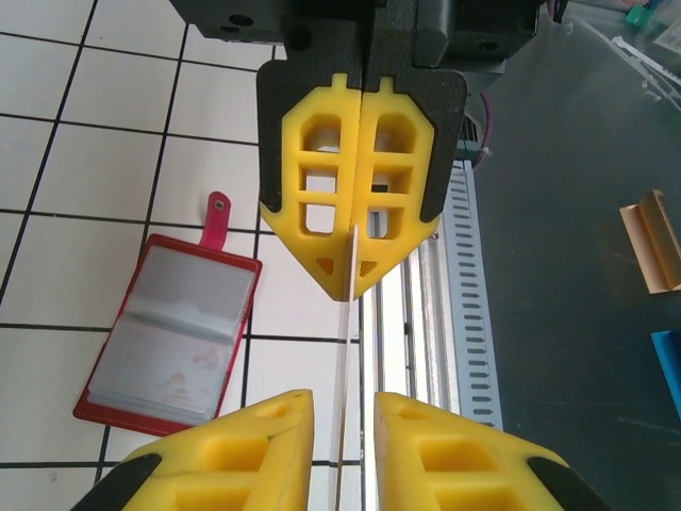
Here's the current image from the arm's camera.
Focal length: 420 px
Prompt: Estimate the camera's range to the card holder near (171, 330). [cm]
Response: roughly 34.4 cm

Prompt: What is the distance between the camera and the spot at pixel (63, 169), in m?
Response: roughly 0.387 m

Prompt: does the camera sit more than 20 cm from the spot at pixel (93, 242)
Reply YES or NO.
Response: YES

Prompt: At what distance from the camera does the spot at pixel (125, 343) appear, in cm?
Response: roughly 33.3 cm

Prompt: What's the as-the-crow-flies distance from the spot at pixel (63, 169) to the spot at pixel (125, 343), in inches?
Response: roughly 7.1 in

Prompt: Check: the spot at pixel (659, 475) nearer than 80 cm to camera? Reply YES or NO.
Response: YES

